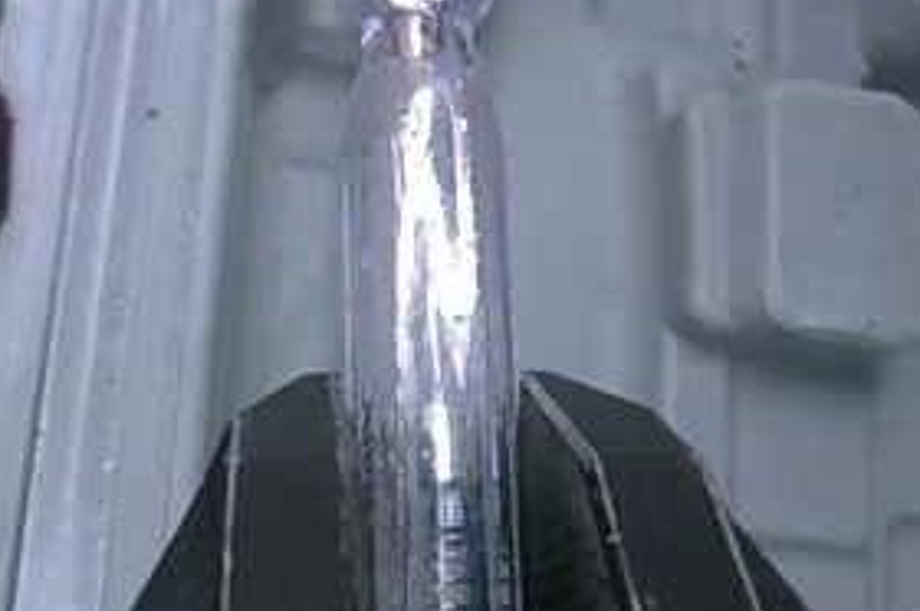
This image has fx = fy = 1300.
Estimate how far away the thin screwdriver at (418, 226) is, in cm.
10.7
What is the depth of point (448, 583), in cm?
8.9
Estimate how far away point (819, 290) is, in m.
0.144
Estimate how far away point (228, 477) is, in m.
0.080
